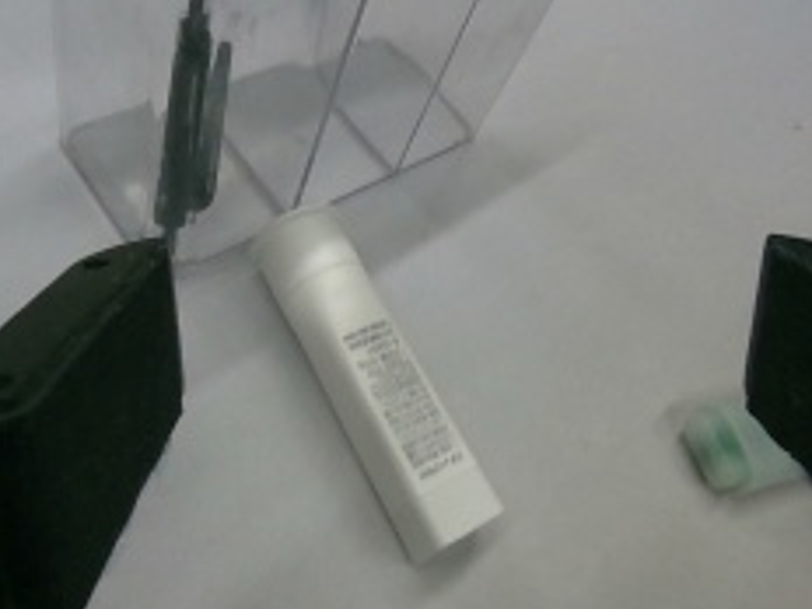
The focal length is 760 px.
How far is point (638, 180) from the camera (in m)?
0.29
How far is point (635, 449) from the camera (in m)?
0.21
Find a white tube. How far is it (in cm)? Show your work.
Pixel: (372, 397)
Edges: (291, 215), (458, 539)
Span in the image = sqrt((458 - 291)^2 + (539 - 215)^2) = 365 px
True span ≈ 8.7 cm
Distance = focal length * true span / span in the image = 760 * 8.7 / 365 = 18.1 cm
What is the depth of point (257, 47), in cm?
14.9
